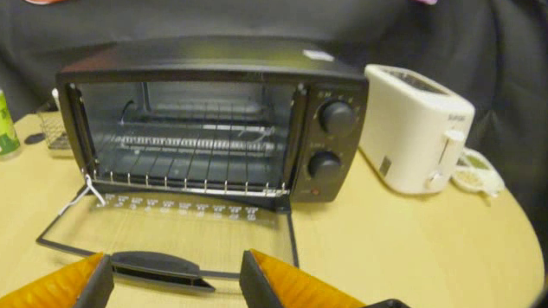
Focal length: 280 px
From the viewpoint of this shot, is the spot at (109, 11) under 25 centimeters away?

No

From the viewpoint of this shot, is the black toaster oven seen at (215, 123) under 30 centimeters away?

No

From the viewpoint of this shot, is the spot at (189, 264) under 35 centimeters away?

Yes

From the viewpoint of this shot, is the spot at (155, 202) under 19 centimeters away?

No

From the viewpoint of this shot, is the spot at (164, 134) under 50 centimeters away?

Yes

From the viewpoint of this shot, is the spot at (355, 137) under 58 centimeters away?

Yes

